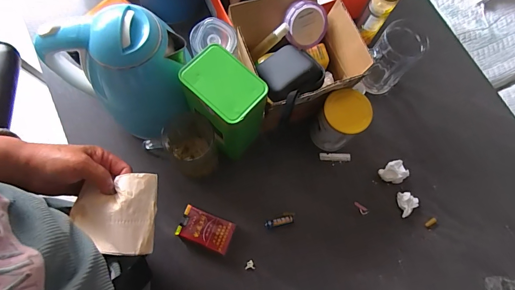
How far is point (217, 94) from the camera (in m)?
0.451
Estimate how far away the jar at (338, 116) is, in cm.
54.2
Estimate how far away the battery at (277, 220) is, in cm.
55.3
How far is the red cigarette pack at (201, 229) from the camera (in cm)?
53.3
